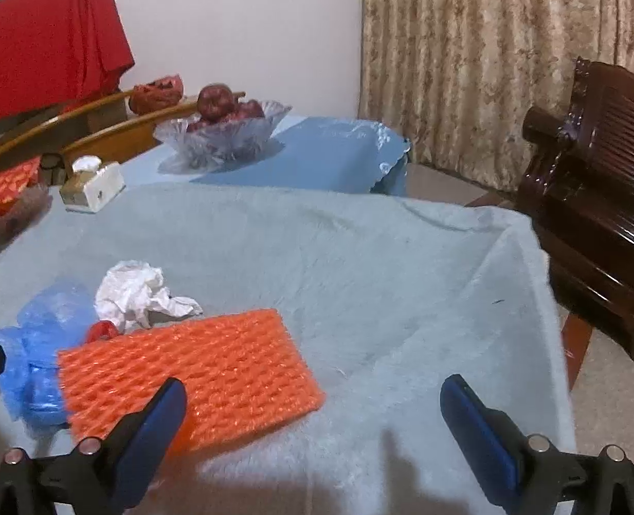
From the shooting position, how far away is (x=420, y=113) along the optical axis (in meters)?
1.954

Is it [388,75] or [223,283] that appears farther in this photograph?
[388,75]

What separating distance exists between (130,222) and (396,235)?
0.339m

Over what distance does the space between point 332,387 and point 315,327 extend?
0.162ft

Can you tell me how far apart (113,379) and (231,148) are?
469 mm

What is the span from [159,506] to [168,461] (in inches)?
1.10

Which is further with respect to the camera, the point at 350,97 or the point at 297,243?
the point at 350,97

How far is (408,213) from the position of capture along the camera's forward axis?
314 millimetres

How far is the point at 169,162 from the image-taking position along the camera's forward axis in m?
0.620

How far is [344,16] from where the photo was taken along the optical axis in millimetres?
1830

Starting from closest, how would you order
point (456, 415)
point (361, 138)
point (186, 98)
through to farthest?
point (456, 415), point (361, 138), point (186, 98)

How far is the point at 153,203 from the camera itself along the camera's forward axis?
0.408 meters

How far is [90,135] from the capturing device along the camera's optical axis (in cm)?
91.8

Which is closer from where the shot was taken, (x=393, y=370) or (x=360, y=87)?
(x=393, y=370)

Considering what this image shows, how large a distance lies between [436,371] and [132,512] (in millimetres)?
199

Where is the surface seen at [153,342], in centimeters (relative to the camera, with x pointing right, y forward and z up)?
(-8.2, 13.8, -4.1)

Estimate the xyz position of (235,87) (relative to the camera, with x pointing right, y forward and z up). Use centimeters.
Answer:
(-47.1, 164.0, 101.7)

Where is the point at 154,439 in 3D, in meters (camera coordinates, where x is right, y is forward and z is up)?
(-0.049, 0.075, -0.054)

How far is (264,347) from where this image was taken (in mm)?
163

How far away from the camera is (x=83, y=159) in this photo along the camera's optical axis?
0.442m

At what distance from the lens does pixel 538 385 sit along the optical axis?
0.453 feet

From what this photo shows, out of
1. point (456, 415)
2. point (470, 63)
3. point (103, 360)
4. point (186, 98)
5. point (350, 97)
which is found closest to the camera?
point (456, 415)

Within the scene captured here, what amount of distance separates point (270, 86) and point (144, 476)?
6.831ft
